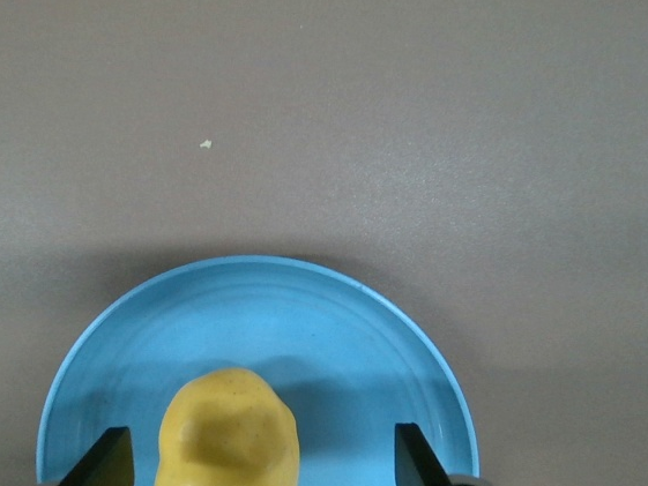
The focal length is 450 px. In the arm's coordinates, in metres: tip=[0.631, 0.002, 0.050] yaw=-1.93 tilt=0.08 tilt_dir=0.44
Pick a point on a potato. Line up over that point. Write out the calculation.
Potato: pixel (228, 464)
Going straight down, the gripper lands at: (267, 425)
Gap right in the picture: about -0.014 m
Gap up in the picture: about -0.009 m
Picture right, in the arm's axes = (cos(yaw), sin(yaw)) = (cos(-1.93), sin(-1.93)) = (-0.352, -0.936)
Picture up, in the arm's axes = (-sin(yaw), cos(yaw)) = (0.936, -0.352)
Move = gap right * picture right + gap up * picture up = -0.014 * (-0.352, -0.936) + (-0.009) * (0.936, -0.352) = (-0.003, 0.016) m
New position = tip + move = (0.631, 0.002) + (-0.003, 0.016) = (0.628, 0.018) m
Length of the move = sqrt((-0.003)^2 + 0.016^2) = 0.016 m
Lined up already (within 0.02 m)? 0.016 < 0.02, so yes
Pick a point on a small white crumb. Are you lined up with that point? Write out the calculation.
Small white crumb: pixel (205, 143)
Going straight down, the gripper lands at: (267, 425)
Gap right in the picture: about -0.032 m
Gap up in the picture: about 0.119 m
Picture right, in the arm's axes = (cos(yaw), sin(yaw)) = (cos(-1.93), sin(-1.93)) = (-0.352, -0.936)
Picture up, in the arm's axes = (-sin(yaw), cos(yaw)) = (0.936, -0.352)
Move = gap right * picture right + gap up * picture up = -0.032 * (-0.352, -0.936) + 0.119 * (0.936, -0.352) = (0.123, -0.012) m
New position = tip + move = (0.631, 0.002) + (0.123, -0.012) = (0.754, -0.010) m
Length of the move = sqrt(0.123^2 + (-0.012)^2) = 0.124 m
Lined up (within 0.02 m)? 0.124 >= 0.02, so no
